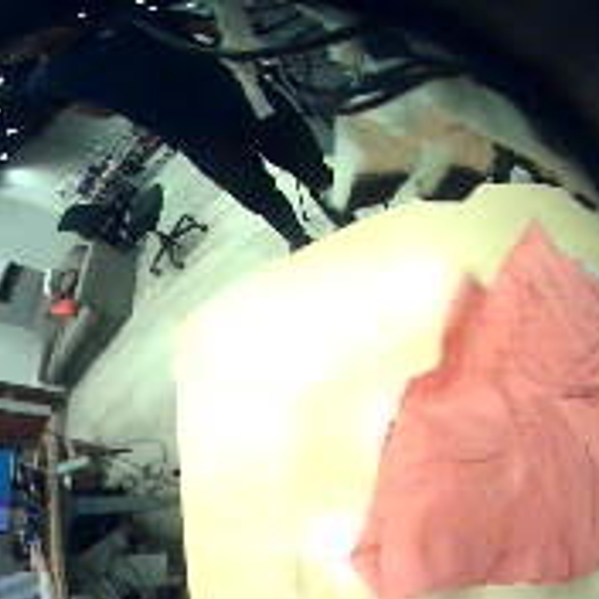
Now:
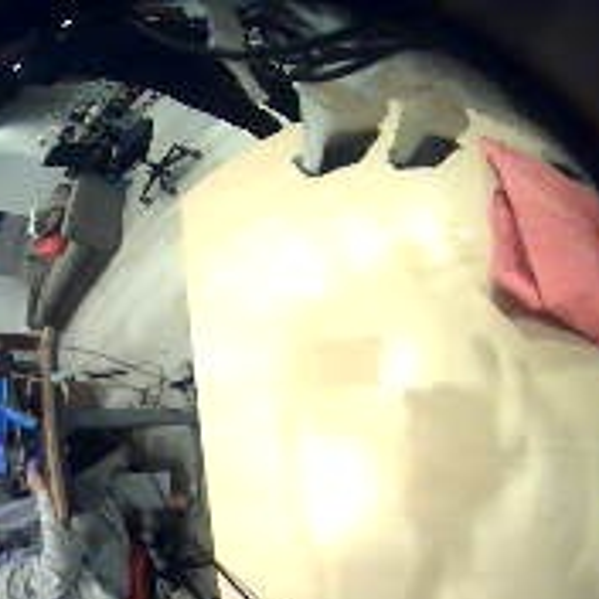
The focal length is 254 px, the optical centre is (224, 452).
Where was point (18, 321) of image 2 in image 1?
[31, 374]
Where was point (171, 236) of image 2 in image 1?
[178, 314]
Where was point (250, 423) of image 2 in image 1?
[228, 597]
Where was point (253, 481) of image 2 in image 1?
out of view
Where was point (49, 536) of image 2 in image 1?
out of view
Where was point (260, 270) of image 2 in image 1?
[241, 458]
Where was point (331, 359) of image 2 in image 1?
[297, 568]
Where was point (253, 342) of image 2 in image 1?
[233, 528]
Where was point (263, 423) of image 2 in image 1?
out of view
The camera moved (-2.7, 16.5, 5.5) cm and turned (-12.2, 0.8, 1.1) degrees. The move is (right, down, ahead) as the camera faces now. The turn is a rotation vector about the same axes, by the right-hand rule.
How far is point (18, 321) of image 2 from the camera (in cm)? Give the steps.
In image 1: (31, 374)
Lens distortion: too large to triangulate
Estimated depth ≈ 303.1 cm
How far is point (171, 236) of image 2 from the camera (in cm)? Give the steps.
In image 1: (178, 314)
Lens distortion: too large to triangulate
Estimated depth ≈ 150.0 cm
